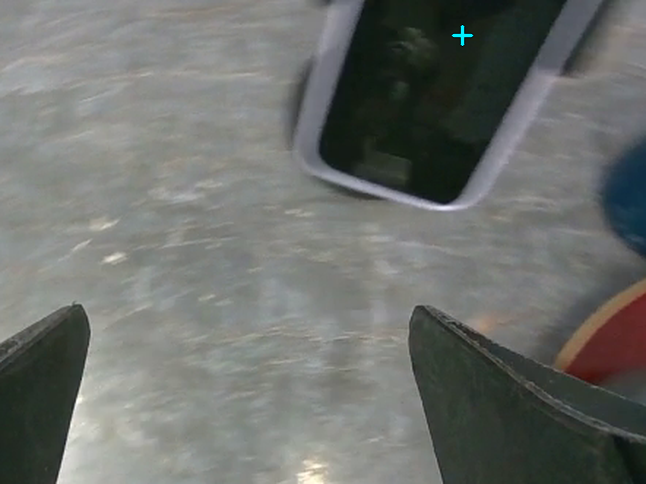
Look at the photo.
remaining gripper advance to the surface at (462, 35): 3.7 inches
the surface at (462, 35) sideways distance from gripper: 2.8 inches to the right
